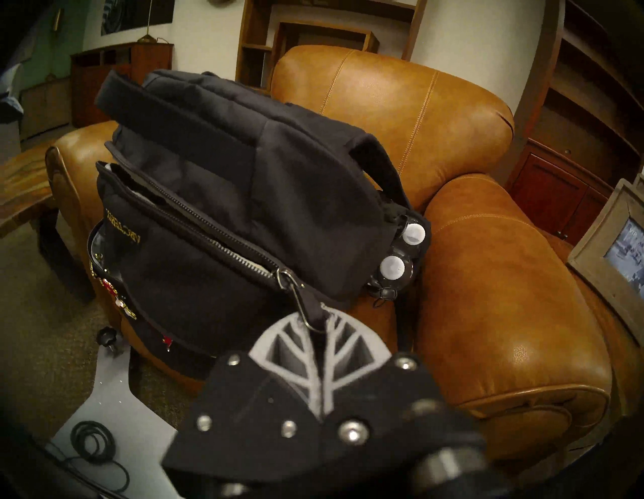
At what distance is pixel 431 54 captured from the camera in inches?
52.61

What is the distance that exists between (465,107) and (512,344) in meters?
0.683

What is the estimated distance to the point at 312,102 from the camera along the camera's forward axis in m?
0.737

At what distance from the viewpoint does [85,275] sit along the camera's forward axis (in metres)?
0.801

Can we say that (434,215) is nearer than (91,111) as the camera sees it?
Yes

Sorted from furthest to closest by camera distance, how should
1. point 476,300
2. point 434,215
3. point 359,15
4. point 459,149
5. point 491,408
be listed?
point 359,15 > point 459,149 > point 434,215 > point 476,300 > point 491,408

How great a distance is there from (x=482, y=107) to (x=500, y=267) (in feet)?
1.925

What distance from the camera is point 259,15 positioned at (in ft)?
4.731

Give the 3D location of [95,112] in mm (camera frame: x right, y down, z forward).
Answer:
(-2307, -1369, 2013)

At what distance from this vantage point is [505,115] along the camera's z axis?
0.638 m

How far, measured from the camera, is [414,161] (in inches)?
26.35

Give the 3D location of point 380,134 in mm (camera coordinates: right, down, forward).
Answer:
(178, -315, 679)

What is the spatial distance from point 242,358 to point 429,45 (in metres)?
1.919

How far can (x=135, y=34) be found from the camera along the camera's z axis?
185.5 centimetres

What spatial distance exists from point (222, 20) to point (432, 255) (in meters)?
2.405

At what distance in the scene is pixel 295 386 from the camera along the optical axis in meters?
0.067

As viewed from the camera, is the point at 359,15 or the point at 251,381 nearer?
the point at 251,381

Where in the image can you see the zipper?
[220, 232]
